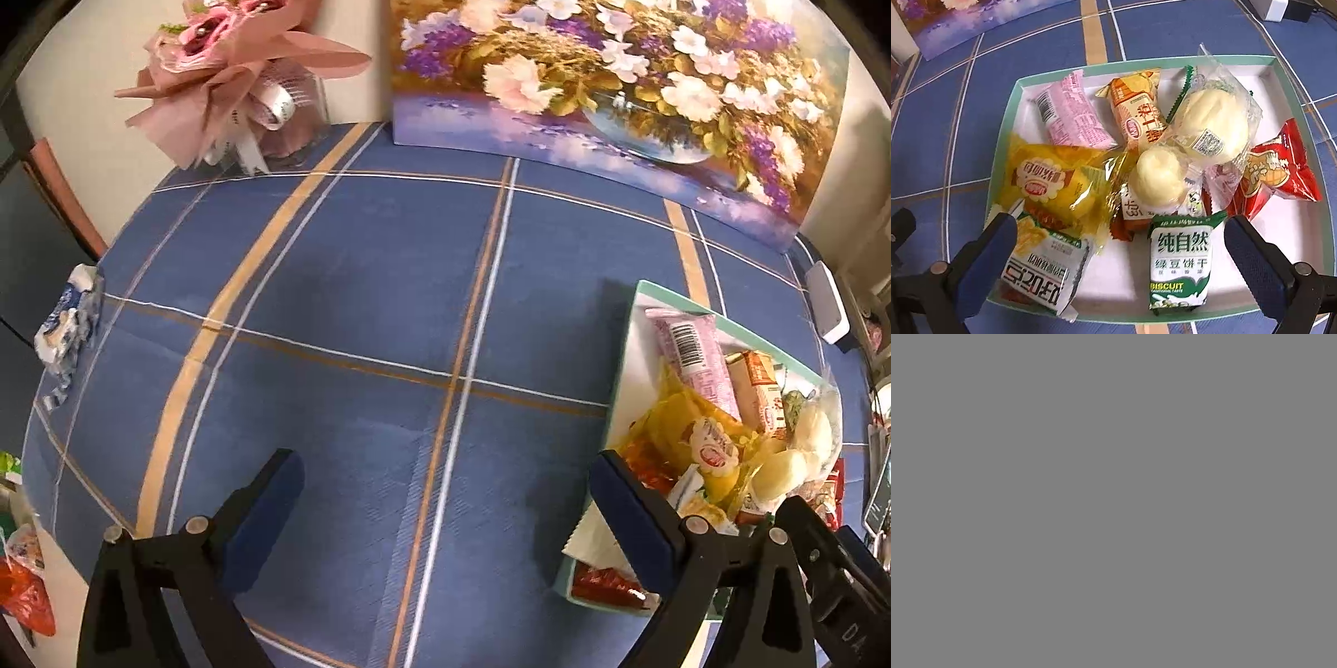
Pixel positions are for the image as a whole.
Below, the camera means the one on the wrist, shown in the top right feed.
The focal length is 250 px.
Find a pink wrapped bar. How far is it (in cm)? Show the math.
Pixel: (1072, 111)
Edges: (1047, 131), (1094, 109)
Apparent span = sqrt((1094 - 1047)^2 + (131 - 109)^2) = 52 px
Physical span ≈ 4.6 cm
Depth = focal length * physical span / apparent span = 250 * 4.6 / 52 = 22.1 cm
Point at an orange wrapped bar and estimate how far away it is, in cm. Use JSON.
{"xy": [1138, 110], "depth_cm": 19.6}
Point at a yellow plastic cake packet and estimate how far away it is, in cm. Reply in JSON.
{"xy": [1049, 180], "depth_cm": 17.1}
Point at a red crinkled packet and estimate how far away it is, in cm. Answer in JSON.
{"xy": [1283, 168], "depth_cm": 14.9}
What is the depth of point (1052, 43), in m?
0.322
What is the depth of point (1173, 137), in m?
0.160
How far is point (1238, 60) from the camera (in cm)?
22.8
